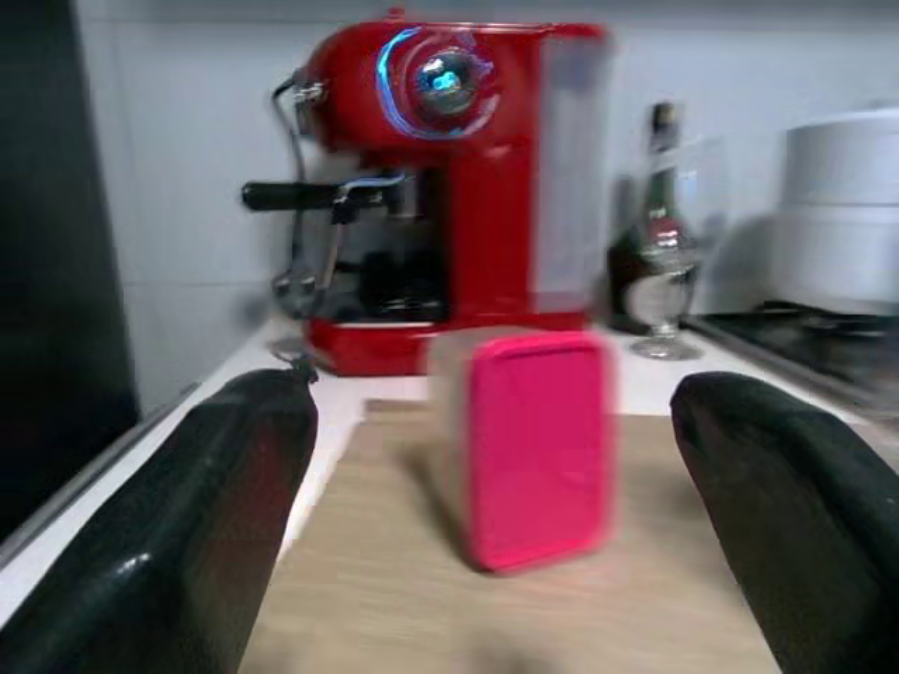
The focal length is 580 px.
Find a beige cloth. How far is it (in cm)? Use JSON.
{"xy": [372, 596], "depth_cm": 20.9}
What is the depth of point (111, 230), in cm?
61.7
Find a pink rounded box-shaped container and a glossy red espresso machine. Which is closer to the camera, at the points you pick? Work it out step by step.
Pink rounded box-shaped container: pixel (523, 457), depth: about 21.5 cm
Glossy red espresso machine: pixel (472, 118), depth: about 42.9 cm
Comparison: 21.5 < 42.9
Closer to the camera: pink rounded box-shaped container
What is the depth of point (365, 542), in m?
0.240
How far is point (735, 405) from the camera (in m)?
0.084
